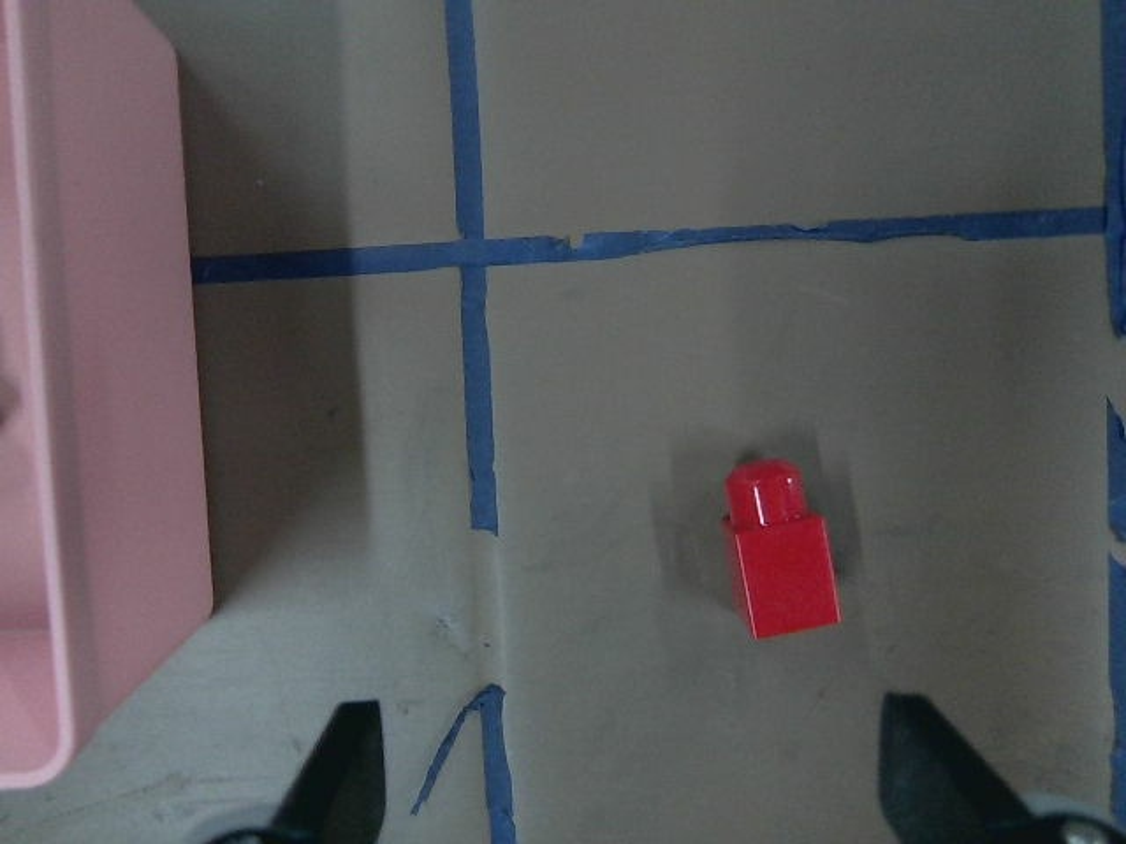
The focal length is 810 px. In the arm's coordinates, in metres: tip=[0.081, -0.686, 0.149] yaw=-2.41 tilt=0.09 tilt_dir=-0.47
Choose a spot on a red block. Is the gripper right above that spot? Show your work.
Red block: pixel (785, 567)
Going straight down, the gripper lands at: (613, 572)
Offset right in the picture ~ 0.058 m
Offset up in the picture ~ 0.007 m
Picture right, in the arm's axes = (cos(yaw), sin(yaw)) = (cos(-2.41), sin(-2.41)) = (-0.744, -0.668)
Picture up, in the arm's axes = (-sin(yaw), cos(yaw)) = (0.668, -0.744)
Move = offset right * picture right + offset up * picture up = 0.058 * (-0.744, -0.668) + 0.007 * (0.668, -0.744) = (-0.038, -0.044) m
New position = tip + move = (0.081, -0.686) + (-0.038, -0.044) = (0.043, -0.730) m
Length of the move = sqrt((-0.038)**2 + (-0.044)**2) = 0.058 m
Lined up (within 0.02 m)? 0.058 >= 0.02, so no
